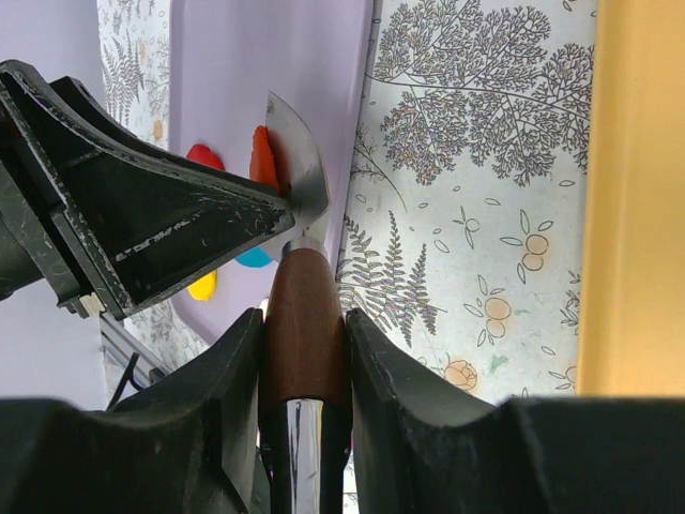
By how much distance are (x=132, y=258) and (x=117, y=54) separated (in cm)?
41.7

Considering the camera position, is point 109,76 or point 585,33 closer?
point 585,33

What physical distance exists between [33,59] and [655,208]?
684mm

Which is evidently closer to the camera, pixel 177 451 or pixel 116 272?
pixel 177 451

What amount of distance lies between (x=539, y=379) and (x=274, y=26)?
26.3 cm

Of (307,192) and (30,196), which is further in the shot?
(307,192)

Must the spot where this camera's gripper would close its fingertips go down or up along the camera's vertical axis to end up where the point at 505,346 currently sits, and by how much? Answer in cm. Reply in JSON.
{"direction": "down", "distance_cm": 2.3}

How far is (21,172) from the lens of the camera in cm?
16.7

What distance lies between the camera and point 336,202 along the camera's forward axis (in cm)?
28.9

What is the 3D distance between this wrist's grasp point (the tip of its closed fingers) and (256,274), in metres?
0.221

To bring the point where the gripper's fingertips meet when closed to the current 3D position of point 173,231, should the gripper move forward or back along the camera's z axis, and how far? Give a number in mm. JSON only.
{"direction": "forward", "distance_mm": 42}

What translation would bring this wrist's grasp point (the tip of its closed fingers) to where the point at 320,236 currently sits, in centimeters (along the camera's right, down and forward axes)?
(0.2, -2.9, 6.2)

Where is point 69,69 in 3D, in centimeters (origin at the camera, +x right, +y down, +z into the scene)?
(-36.9, -25.4, 59.5)

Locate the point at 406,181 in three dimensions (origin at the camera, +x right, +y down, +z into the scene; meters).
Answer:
(0.034, -0.040, 0.253)

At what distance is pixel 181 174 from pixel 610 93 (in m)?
0.166

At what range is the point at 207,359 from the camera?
0.320ft

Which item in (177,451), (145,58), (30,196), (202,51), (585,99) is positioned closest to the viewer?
(177,451)

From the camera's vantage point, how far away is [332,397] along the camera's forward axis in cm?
10.9

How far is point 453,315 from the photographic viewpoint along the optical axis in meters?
0.245

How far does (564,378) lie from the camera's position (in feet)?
0.689

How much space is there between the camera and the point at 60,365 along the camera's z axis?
2.209 feet

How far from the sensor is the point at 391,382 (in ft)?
0.282

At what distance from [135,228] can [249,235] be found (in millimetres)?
48

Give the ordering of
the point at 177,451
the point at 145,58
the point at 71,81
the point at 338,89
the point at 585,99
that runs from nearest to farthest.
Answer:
the point at 177,451
the point at 585,99
the point at 71,81
the point at 338,89
the point at 145,58

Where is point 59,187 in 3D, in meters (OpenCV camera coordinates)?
(-0.103, -0.025, 0.160)

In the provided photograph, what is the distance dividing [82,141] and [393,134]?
153 mm

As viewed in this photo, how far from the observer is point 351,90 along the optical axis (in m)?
0.268
